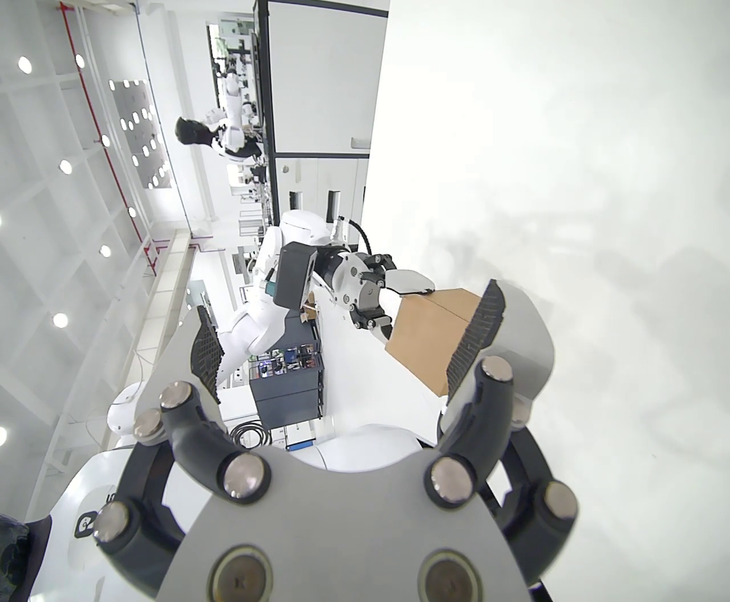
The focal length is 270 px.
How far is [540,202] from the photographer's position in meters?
0.26

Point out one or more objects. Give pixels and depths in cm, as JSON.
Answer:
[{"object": "carton", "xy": [427, 330], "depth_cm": 26.0}]

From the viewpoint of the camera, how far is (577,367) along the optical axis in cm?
24.2

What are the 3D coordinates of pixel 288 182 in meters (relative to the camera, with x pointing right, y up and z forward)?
(-0.208, 0.349, 0.868)

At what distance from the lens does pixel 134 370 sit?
178.81 inches

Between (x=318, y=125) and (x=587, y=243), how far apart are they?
0.78 metres

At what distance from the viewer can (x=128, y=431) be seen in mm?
476

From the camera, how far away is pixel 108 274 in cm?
447.7

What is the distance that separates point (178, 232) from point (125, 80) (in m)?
2.83

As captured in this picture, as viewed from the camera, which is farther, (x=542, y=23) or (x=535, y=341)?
(x=542, y=23)

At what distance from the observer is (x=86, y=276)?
4.05 meters

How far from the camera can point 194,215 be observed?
5784 millimetres

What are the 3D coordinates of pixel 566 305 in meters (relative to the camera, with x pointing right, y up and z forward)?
(0.202, -0.013, 0.248)

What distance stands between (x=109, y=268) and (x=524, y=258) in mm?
6046

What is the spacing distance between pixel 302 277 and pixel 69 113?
6.42 metres

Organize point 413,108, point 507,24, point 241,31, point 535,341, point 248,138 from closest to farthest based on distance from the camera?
point 535,341, point 507,24, point 413,108, point 248,138, point 241,31

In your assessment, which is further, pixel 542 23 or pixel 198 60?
pixel 198 60

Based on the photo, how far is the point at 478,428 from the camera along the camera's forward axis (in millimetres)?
62
